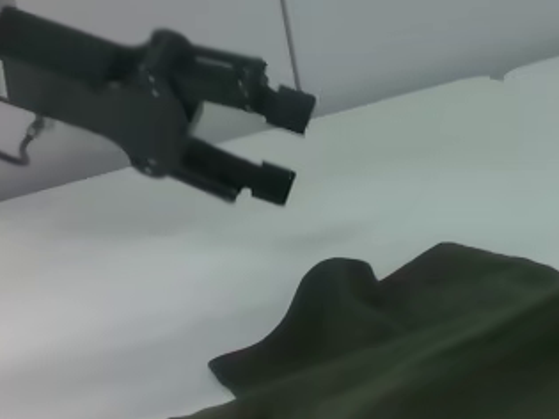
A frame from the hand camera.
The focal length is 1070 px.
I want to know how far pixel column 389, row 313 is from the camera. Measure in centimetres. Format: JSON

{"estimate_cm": 52.2}

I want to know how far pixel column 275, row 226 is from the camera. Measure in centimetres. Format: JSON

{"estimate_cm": 64.9}

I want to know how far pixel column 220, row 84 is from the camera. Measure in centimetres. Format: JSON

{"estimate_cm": 47.3}

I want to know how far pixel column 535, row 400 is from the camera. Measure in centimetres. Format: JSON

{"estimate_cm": 41.8}

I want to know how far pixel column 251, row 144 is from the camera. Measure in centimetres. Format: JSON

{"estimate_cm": 79.3}

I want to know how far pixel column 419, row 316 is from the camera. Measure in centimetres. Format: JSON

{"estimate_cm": 51.1}

